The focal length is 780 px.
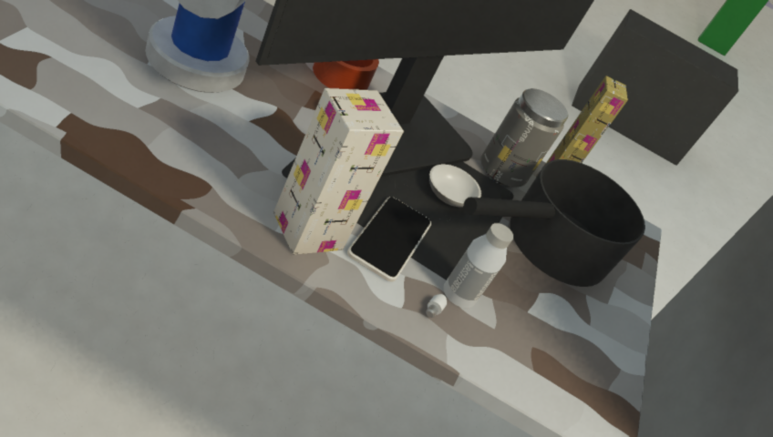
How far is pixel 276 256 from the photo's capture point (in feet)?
3.050

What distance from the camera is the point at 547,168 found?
114.8 cm

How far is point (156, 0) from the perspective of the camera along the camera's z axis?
3.996ft

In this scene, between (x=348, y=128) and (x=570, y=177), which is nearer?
(x=348, y=128)

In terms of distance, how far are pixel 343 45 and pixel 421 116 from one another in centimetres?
29.7

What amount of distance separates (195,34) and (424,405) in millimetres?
933

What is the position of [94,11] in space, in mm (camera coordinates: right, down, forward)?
(-425, -302, 1135)

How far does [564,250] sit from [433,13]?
36.9cm

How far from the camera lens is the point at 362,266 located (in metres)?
0.974

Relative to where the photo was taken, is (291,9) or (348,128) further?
(291,9)

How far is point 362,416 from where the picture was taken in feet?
5.134

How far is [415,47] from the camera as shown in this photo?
1075 mm

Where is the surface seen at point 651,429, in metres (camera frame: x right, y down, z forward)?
(0.400, 0.319, 1.180)

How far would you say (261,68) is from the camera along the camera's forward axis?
3.925 ft

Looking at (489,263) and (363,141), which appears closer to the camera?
(363,141)

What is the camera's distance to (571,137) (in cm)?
121.4

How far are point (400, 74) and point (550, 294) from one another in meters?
0.383

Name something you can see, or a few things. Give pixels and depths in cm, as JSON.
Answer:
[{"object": "box", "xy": [336, 169], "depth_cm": 85.7}, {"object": "bottle", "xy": [478, 267], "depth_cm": 94.5}]
